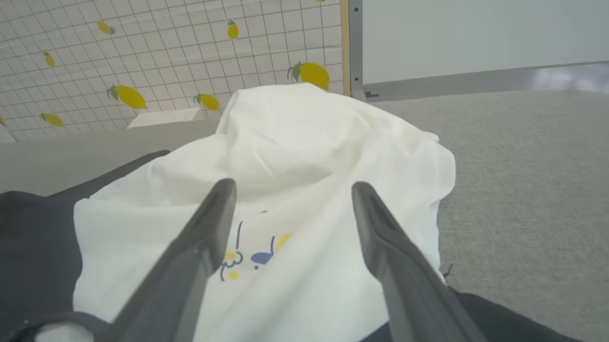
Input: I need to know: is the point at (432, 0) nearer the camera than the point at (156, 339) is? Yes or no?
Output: No
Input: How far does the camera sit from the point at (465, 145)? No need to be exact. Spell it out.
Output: Twenty-eight centimetres
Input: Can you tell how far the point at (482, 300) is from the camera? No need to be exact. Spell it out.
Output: Seventeen centimetres
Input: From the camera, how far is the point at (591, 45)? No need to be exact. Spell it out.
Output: Eighty-eight centimetres
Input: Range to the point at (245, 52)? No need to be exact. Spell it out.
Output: Seventy-five centimetres
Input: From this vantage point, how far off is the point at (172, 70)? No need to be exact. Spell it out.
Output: Seventy-nine centimetres
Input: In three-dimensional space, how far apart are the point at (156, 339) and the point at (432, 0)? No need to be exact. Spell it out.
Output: Ninety-nine centimetres
